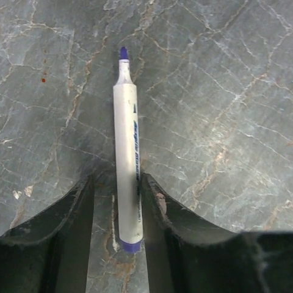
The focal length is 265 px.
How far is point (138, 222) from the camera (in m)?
0.145
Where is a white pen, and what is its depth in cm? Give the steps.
Position in the image: (126, 140)
Edge pixels: (122, 47), (131, 252)
Apparent span = √((131 − 122)² + (252 − 47)²) = 205 px
Physical span ≈ 11.1 cm
Depth = focal length × physical span ÷ apparent span = 265 × 11.1 ÷ 205 = 14.3 cm
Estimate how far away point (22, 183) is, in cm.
15.3
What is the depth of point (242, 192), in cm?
15.3
